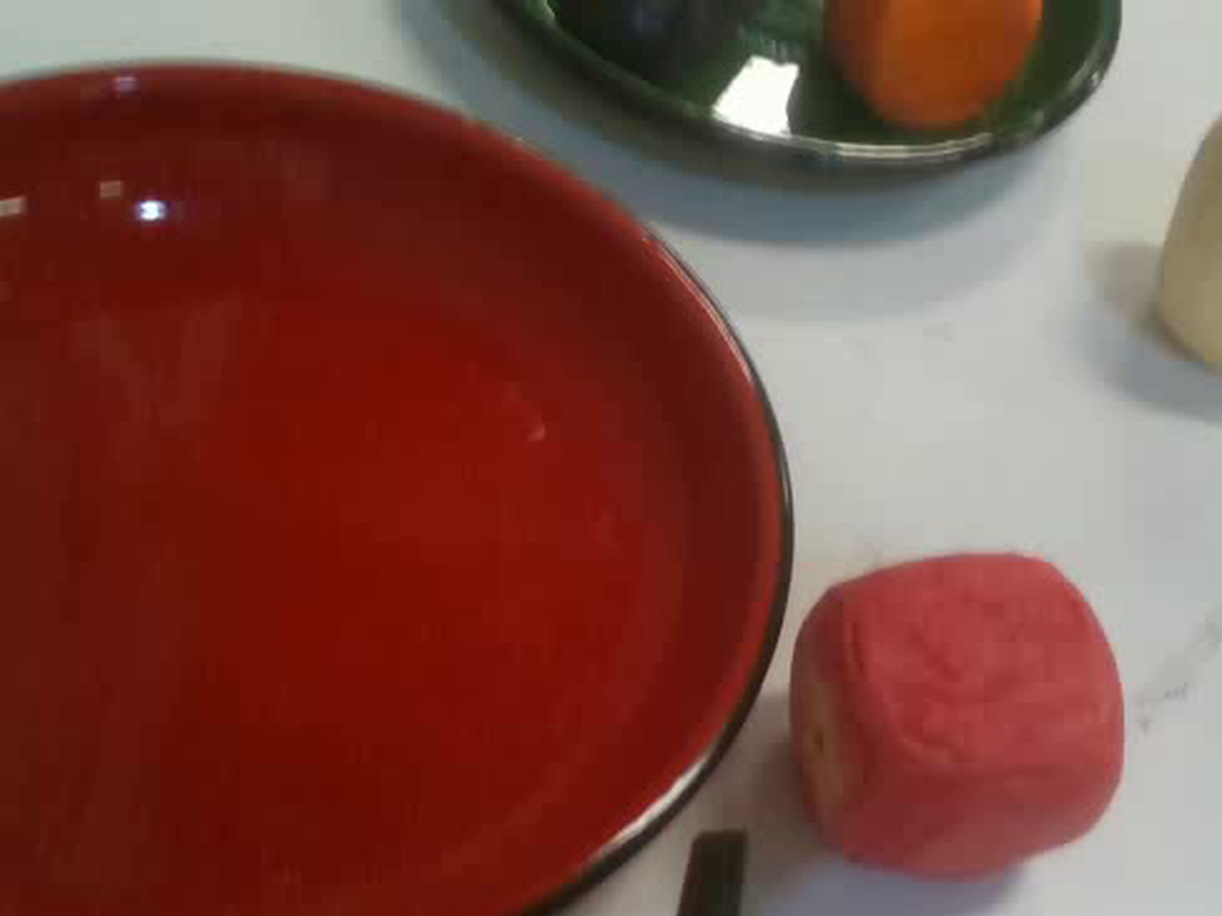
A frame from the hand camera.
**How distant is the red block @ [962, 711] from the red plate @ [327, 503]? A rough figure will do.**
That's roughly 16 cm.

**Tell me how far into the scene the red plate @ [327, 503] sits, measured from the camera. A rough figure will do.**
It's about 35 cm away.

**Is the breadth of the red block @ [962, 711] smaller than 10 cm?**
yes

